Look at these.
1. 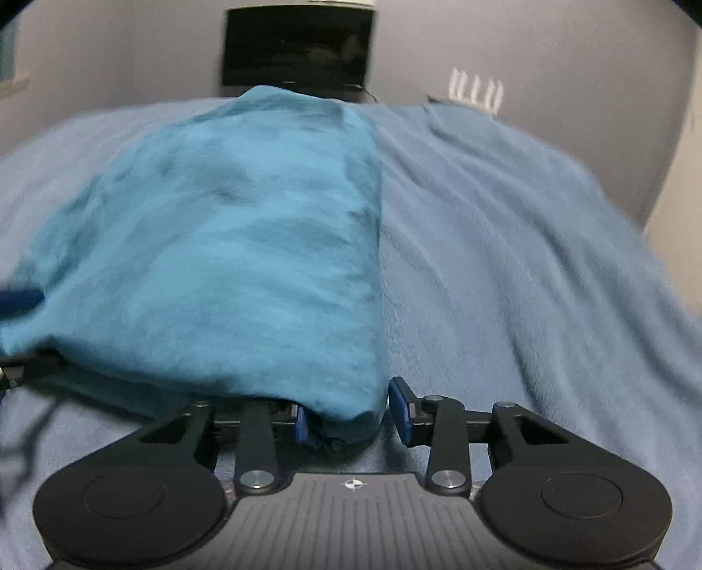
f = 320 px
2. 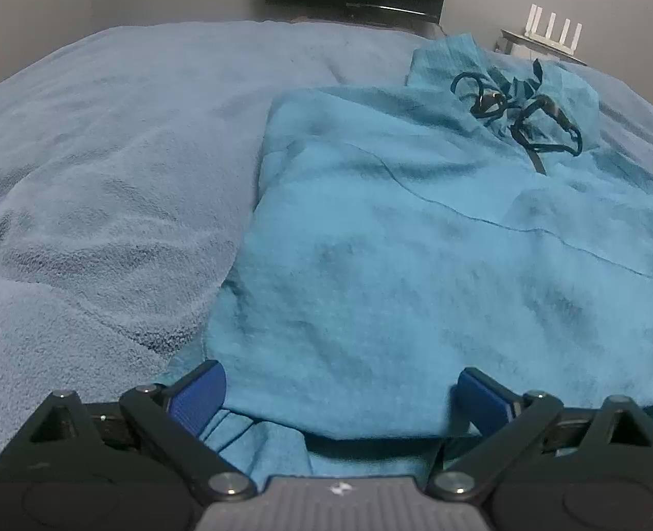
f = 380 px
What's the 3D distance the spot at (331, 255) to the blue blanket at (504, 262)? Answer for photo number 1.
~19.0 centimeters

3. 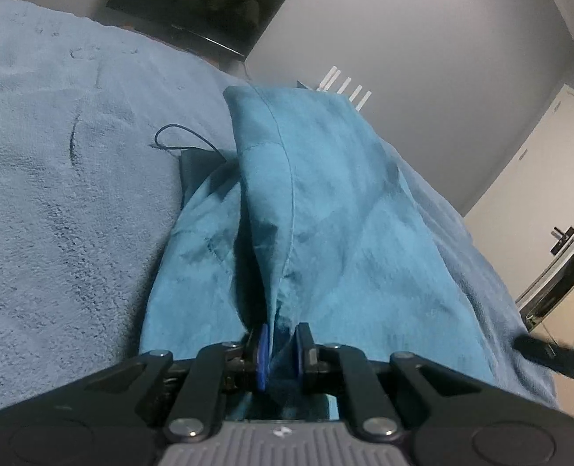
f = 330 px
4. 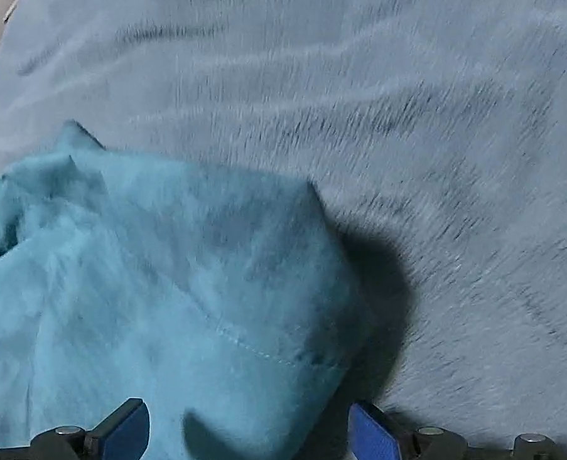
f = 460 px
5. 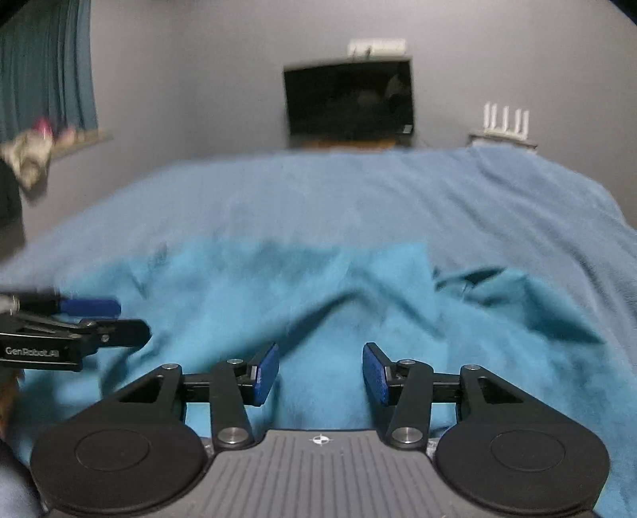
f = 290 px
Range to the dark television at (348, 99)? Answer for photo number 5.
Roughly 164.2 centimeters from the viewpoint.

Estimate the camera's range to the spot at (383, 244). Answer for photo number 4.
I'd estimate 19.3 centimeters.

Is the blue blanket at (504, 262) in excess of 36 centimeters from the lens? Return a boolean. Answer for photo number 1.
false

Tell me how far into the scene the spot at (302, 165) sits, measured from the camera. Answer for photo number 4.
Maybe 23.4 centimeters.

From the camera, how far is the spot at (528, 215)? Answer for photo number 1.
Roughly 34.7 centimeters.

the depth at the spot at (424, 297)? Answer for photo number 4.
About 17.6 centimeters from the camera.

